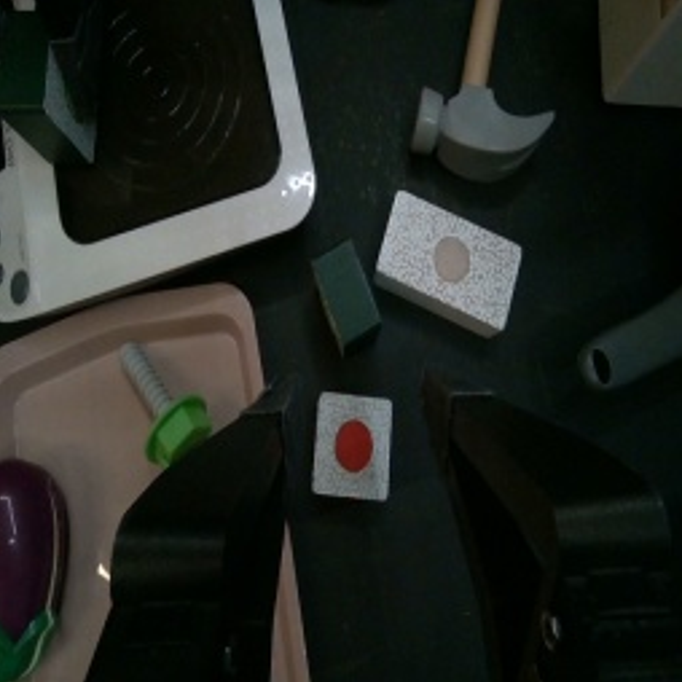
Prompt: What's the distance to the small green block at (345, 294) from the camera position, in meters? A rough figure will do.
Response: 0.19 meters.

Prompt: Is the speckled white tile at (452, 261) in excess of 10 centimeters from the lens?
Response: Yes.

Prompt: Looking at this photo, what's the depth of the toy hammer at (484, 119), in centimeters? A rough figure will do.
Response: 21 centimeters.

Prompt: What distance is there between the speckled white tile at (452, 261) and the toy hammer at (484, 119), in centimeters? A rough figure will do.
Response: 6 centimeters.

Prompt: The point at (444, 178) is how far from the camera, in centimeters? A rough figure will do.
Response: 23 centimeters.

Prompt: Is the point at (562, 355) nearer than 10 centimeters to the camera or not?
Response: No.

